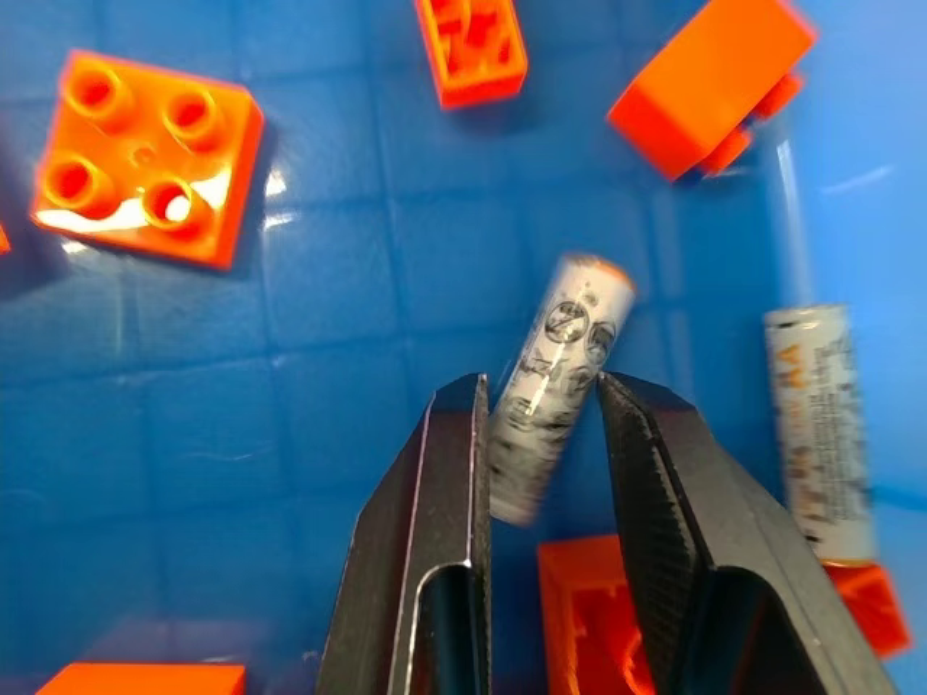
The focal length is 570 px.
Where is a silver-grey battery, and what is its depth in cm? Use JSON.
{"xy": [558, 377], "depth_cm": 10.7}
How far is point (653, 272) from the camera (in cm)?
11.7
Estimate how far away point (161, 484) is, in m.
0.109
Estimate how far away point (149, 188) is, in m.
0.099
